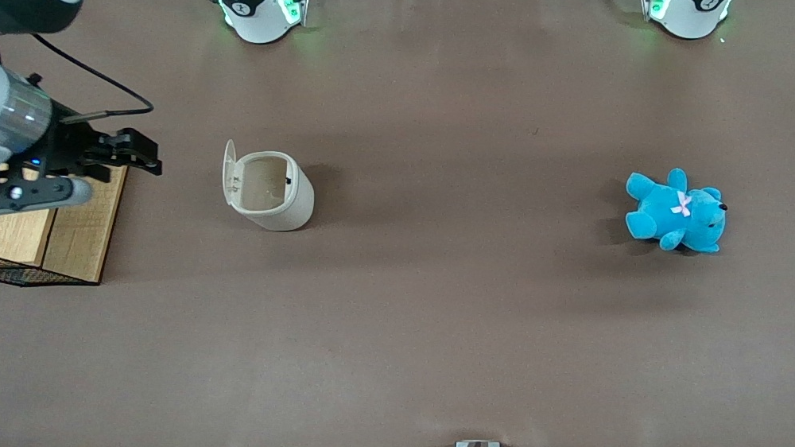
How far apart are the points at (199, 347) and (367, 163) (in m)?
0.503
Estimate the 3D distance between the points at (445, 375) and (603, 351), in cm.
31.1
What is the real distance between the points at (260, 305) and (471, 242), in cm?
44.9
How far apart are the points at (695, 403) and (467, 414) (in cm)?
42.8
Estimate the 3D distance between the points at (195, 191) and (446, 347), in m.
0.656
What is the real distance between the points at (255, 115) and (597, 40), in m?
0.838
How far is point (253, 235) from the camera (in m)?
1.125
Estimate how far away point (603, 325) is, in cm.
104.1
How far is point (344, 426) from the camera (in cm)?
98.2
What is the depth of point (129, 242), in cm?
112.2
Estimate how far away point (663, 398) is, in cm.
98.8
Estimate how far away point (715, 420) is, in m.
0.976
